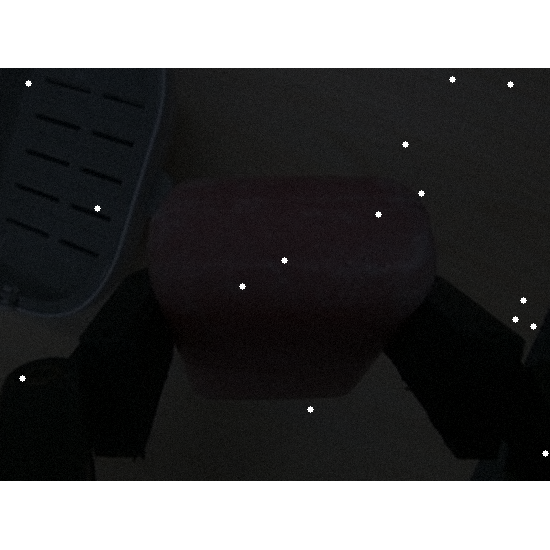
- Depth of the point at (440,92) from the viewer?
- 21.6 cm
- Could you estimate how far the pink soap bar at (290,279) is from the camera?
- 7.5 cm
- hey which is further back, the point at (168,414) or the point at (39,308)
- The point at (168,414)
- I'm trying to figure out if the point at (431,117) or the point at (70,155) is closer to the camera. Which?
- The point at (70,155)
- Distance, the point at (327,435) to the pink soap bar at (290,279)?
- 18.2 cm
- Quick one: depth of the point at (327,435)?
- 23.3 cm
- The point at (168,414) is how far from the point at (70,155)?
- 14.2 cm
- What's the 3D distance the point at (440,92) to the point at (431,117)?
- 1.3 cm
